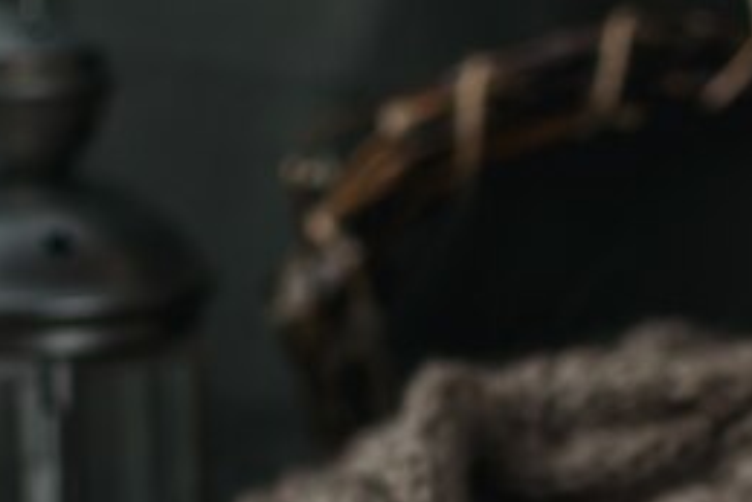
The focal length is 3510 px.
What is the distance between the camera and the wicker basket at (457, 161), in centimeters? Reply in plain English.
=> Looking through the camera, the wicker basket at (457, 161) is about 96.7 cm away.
